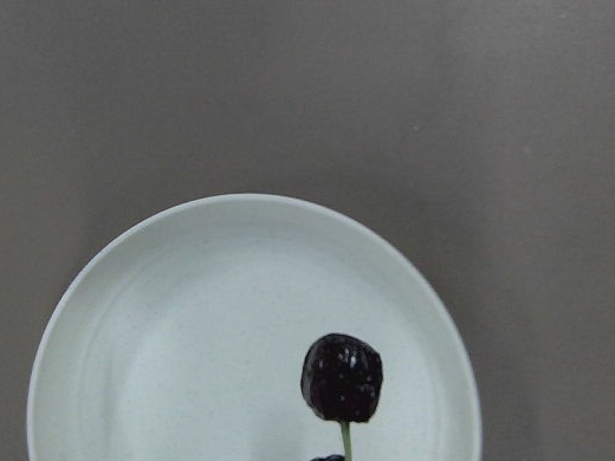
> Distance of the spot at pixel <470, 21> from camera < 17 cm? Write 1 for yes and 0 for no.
0
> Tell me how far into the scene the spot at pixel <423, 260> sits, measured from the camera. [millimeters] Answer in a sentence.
The camera sees the spot at pixel <423, 260> at a depth of 262 mm.
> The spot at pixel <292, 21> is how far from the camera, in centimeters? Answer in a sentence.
The z-distance from the camera to the spot at pixel <292, 21> is 28.0 cm.
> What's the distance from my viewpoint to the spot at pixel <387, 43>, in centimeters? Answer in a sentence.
The spot at pixel <387, 43> appears at a camera distance of 27.3 cm.
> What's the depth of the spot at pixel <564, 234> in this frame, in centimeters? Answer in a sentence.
Measured from the camera, the spot at pixel <564, 234> is 25.5 cm away.
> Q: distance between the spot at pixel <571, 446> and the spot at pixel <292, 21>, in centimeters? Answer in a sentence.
A straight line from the spot at pixel <571, 446> to the spot at pixel <292, 21> would be 24.3 cm long.
